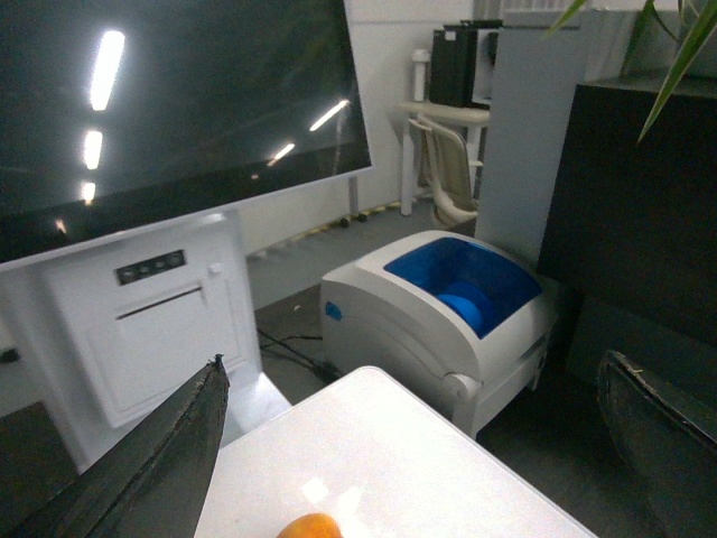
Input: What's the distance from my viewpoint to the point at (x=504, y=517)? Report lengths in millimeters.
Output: Around 356 mm.
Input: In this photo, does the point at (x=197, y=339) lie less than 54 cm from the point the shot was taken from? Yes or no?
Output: Yes
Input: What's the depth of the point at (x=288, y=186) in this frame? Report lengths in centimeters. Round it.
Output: Approximately 37 cm.
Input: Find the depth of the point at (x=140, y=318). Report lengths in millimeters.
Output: Looks like 358 mm.
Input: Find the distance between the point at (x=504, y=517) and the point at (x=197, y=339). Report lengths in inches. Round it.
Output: Approximately 12 in.
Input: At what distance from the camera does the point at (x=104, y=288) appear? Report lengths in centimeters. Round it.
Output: I'd say 33 cm.
